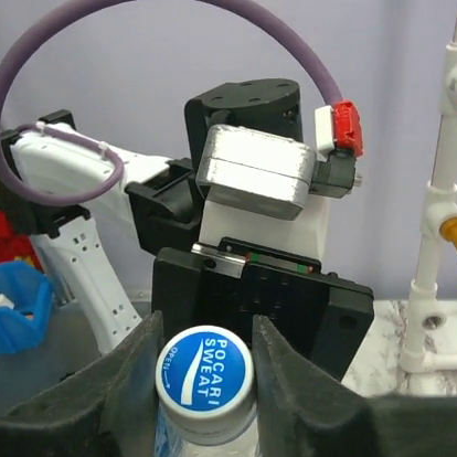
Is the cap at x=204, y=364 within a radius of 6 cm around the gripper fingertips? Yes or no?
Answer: yes
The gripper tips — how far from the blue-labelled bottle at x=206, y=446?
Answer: 4.0 cm
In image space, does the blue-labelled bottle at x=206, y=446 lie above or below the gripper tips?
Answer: below
